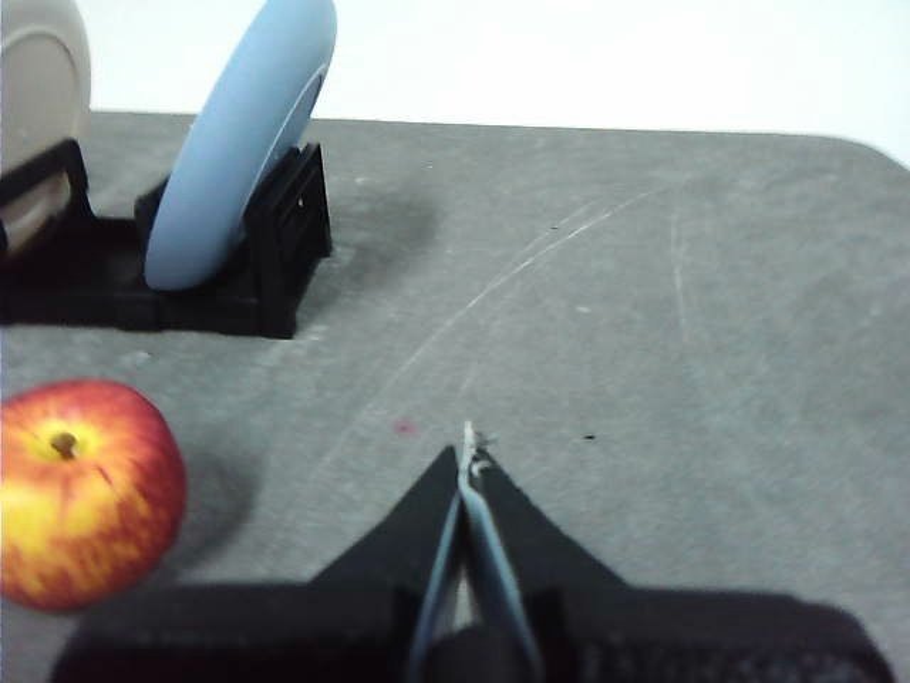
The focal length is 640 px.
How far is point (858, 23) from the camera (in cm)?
65.3
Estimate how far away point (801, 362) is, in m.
0.360
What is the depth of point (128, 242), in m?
0.443
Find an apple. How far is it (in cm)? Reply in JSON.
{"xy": [77, 491], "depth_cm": 19.6}
